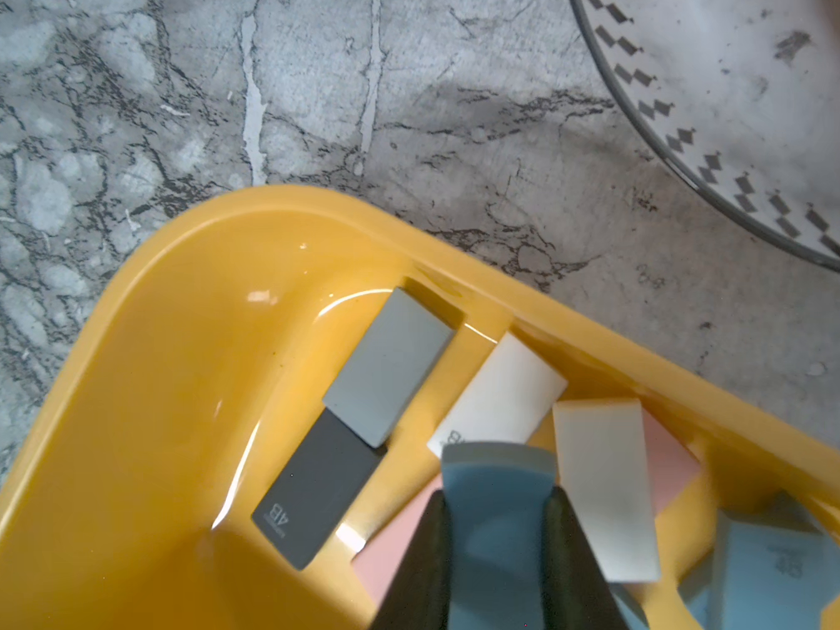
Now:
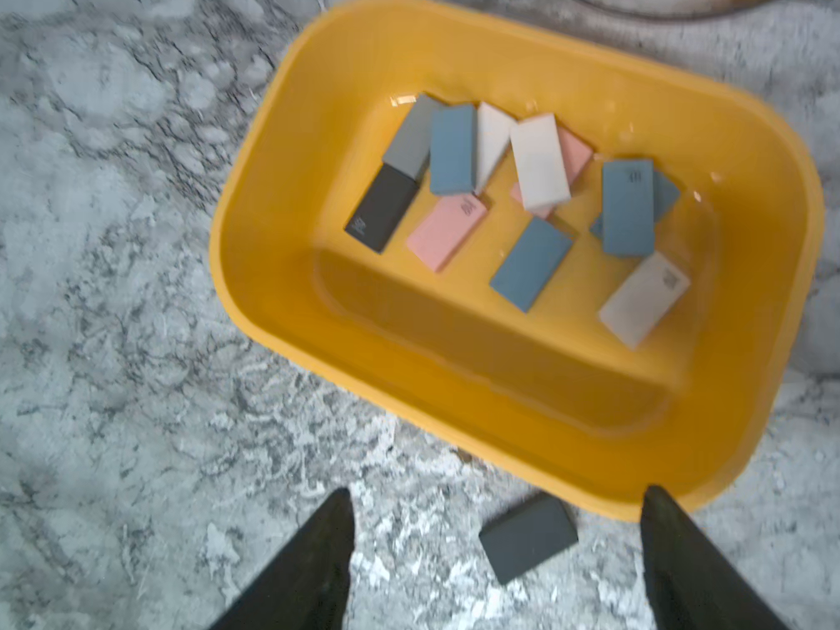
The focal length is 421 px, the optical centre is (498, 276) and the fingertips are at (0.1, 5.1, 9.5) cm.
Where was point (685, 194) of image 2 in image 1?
out of view
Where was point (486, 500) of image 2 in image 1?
out of view
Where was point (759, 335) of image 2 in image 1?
out of view
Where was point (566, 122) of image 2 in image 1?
[660, 405]
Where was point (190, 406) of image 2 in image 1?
out of view
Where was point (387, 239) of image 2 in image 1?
[318, 548]
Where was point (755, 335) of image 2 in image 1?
out of view
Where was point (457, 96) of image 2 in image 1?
[464, 304]
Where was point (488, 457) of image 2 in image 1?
out of view
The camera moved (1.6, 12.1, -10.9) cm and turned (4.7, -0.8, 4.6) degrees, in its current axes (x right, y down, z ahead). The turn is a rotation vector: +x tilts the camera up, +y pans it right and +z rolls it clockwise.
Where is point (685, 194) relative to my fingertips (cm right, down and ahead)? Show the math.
In image 1: out of view, so can't triangulate
Depth by eye ≈ 22.6 cm
Right of the camera ≈ 10.0 cm
Down from the camera ≈ -4.1 cm
Offset = (right, down, depth) - fingertips = (10.0, -4.1, 22.6) - (0.1, 5.1, 9.5) = (9.9, -9.2, 13.1) cm
Between the fingers? no
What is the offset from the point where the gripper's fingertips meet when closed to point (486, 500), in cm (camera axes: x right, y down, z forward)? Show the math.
In image 1: out of view, so can't triangulate
Depth by eye ≈ 22.3 cm
Right of the camera ≈ -0.7 cm
Down from the camera ≈ 11.0 cm
Offset = (right, down, depth) - fingertips = (-0.7, 11.0, 22.3) - (0.1, 5.1, 9.5) = (-0.8, 5.9, 12.8) cm
Between the fingers? no
